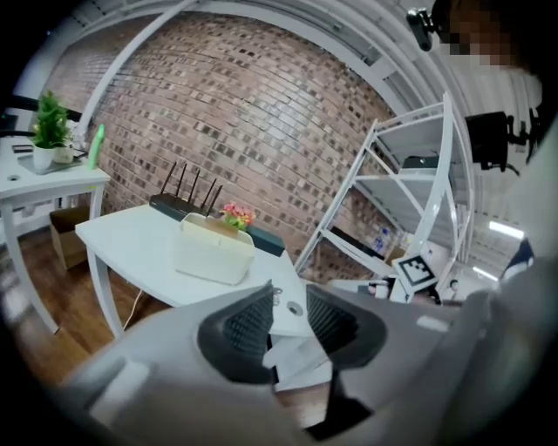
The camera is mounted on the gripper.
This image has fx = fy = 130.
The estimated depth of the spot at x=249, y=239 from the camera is 43.2 cm.
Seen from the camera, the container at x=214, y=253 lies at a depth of 28.8 cm.
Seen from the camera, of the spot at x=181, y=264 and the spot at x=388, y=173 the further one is the spot at x=388, y=173.
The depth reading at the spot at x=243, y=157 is 70.0 cm.
